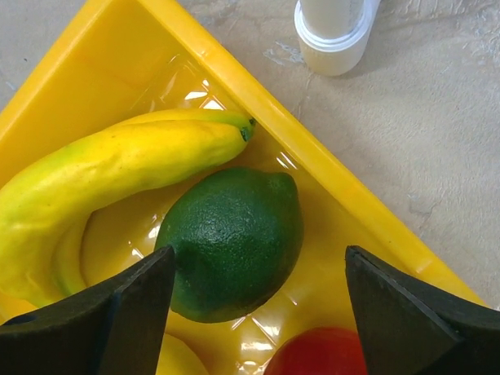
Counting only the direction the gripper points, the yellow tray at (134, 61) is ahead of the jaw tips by 10 centimetres.
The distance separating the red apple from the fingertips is 5 centimetres.
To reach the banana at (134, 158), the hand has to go left.
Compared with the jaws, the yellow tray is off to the left.
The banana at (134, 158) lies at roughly 15 centimetres from the camera.
